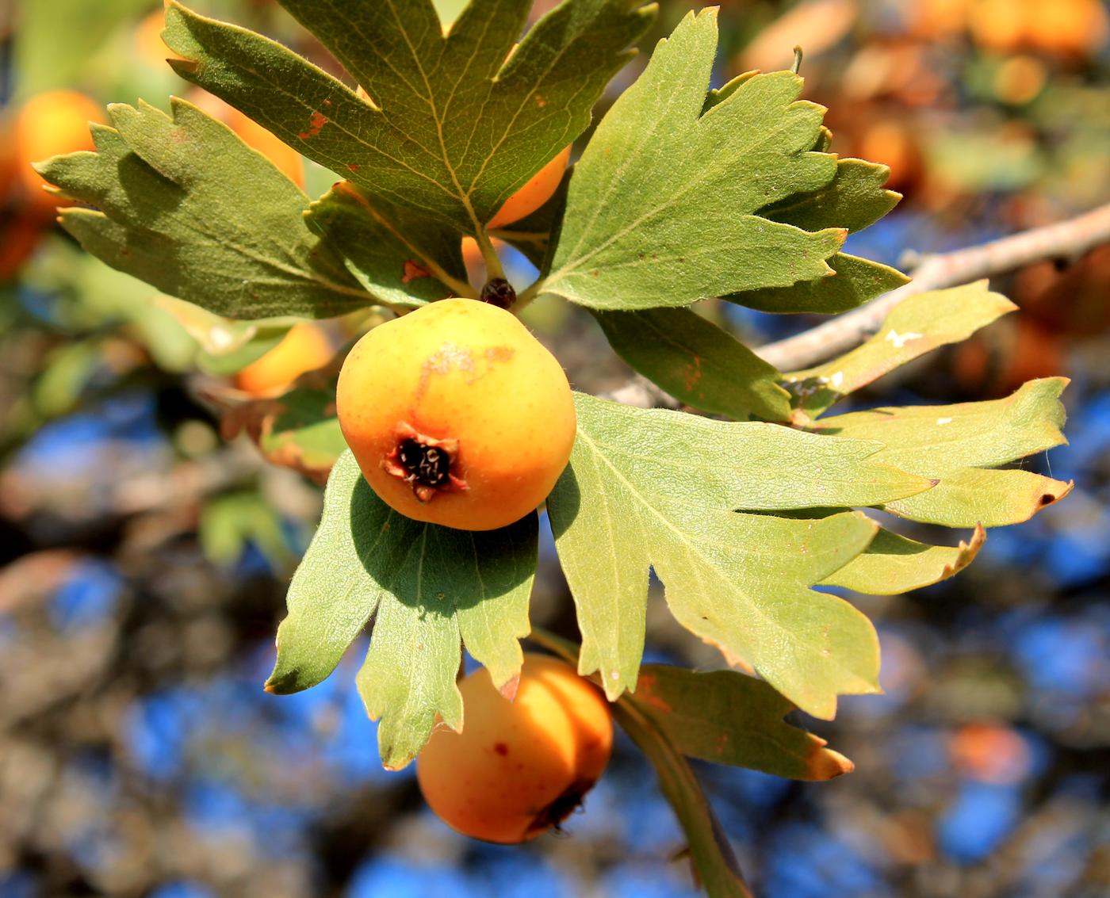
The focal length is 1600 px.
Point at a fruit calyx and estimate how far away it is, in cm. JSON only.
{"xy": [424, 463], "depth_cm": 12.0}
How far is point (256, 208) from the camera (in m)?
0.14
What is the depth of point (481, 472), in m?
0.12
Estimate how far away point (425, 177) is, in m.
0.13
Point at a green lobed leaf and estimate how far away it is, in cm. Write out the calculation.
Position in the image: (717, 544)
Opposite edges: (560, 477), (870, 624)
Apparent span = √((870 − 560)² + (624 − 477)²) = 343 px
Real span ≈ 2.7 cm
Distance from the camera = focal length × real span / apparent span = 1600 × 2.7 / 343 = 12.6 cm
